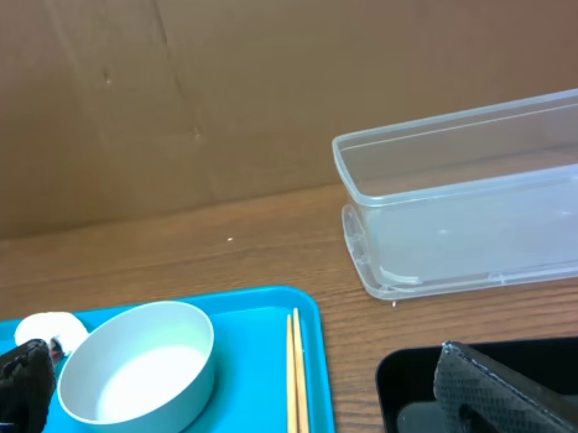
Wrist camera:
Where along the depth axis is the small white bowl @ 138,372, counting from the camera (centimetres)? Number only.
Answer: 34.7
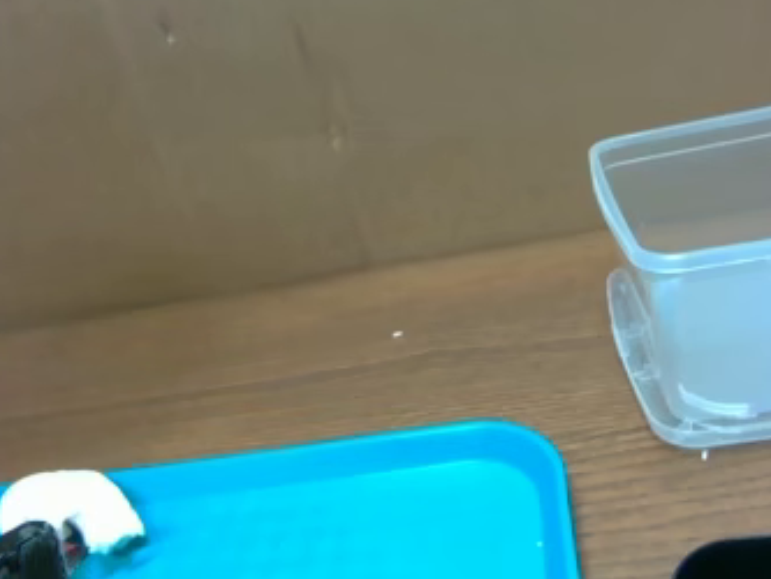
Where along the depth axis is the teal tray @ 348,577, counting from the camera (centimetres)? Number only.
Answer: 34.2
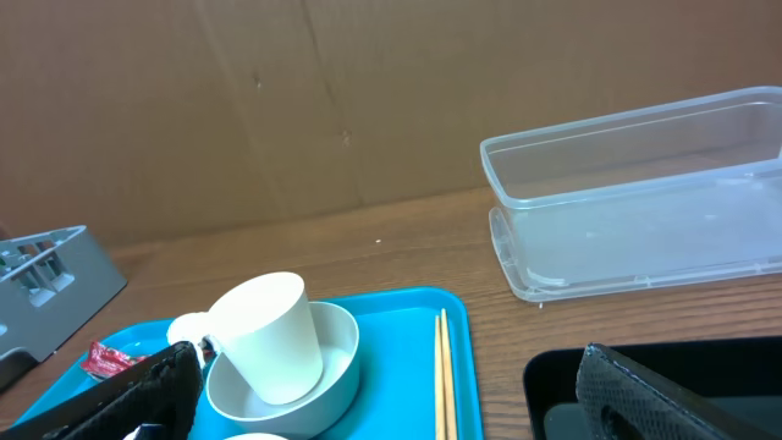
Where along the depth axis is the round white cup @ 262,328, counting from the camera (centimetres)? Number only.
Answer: 27.2
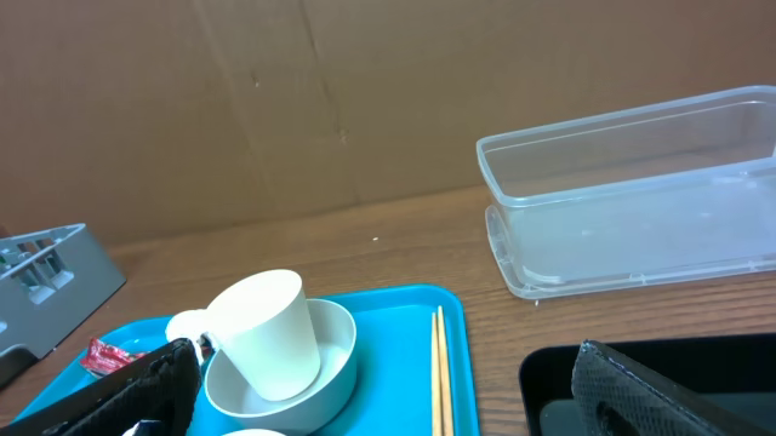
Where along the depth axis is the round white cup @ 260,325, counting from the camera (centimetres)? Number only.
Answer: 27.2
